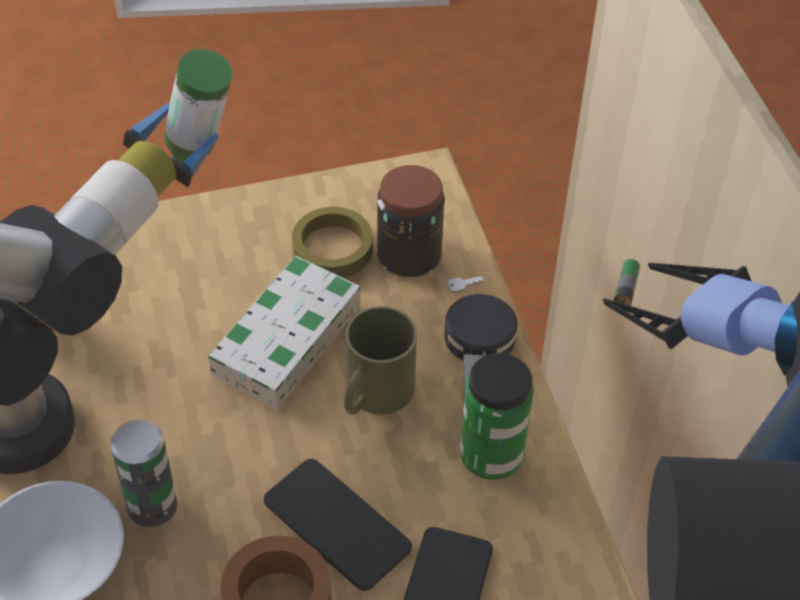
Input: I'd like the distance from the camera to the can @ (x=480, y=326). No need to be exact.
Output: 1.6 metres
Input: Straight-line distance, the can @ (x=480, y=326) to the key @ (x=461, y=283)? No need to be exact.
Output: 0.1 metres
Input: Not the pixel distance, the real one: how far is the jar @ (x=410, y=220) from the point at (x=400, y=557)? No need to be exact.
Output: 0.4 metres
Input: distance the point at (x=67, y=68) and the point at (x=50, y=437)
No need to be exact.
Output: 1.7 metres
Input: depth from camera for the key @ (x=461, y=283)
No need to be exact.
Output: 1.7 metres
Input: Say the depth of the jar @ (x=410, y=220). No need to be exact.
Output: 1.6 metres
